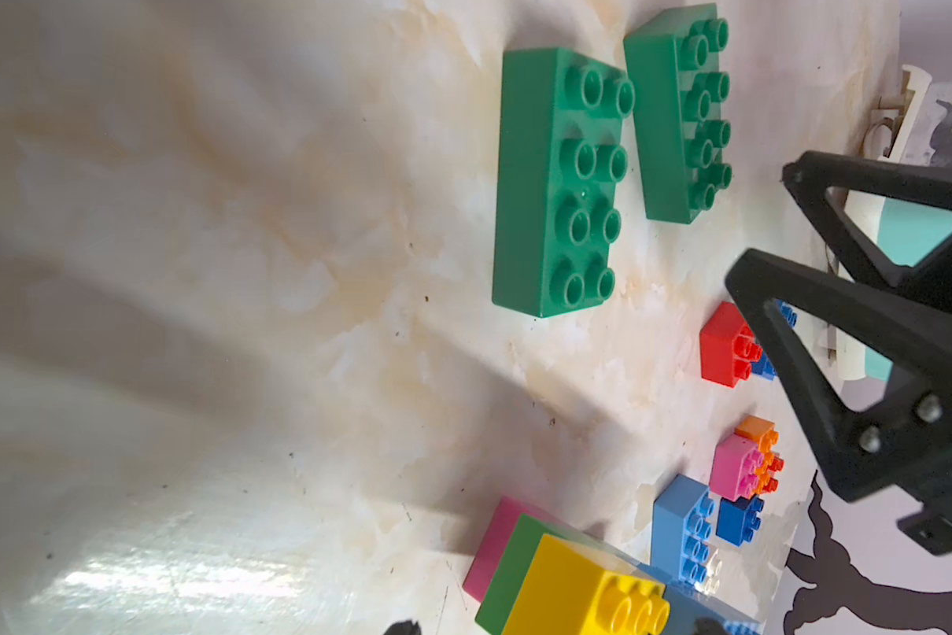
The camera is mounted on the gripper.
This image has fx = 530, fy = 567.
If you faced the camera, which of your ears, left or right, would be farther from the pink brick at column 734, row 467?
right
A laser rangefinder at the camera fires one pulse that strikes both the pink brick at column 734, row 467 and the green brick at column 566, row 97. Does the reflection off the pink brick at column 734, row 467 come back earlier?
no
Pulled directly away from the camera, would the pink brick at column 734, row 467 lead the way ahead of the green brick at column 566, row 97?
yes
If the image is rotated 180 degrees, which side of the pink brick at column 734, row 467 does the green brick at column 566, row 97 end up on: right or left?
right
